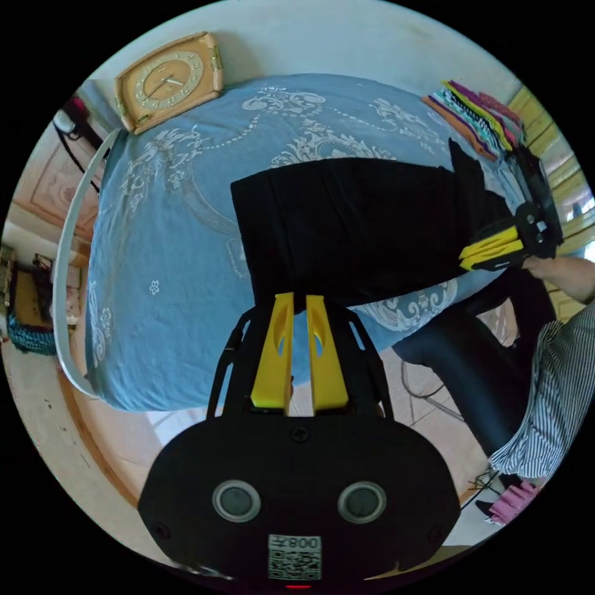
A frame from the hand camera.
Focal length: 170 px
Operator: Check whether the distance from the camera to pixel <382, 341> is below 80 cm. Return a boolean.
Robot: true
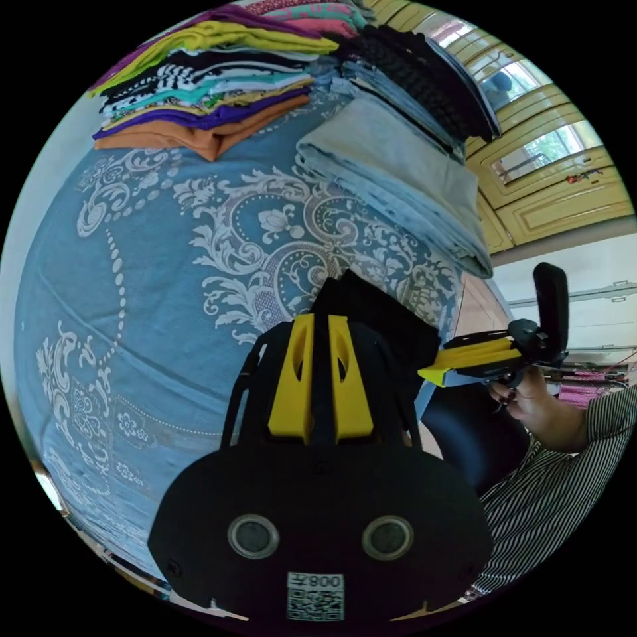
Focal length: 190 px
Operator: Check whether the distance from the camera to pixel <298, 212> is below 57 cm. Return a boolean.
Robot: true
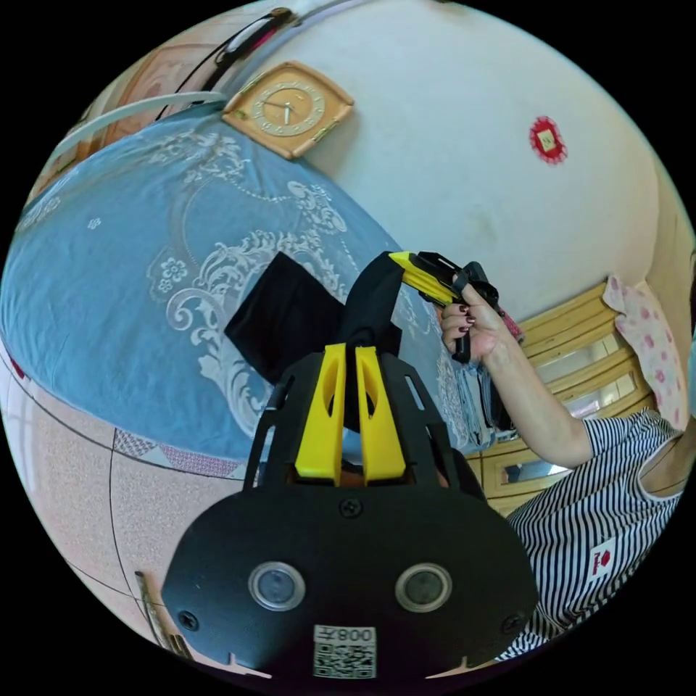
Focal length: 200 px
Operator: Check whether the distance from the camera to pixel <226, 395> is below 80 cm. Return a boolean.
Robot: true
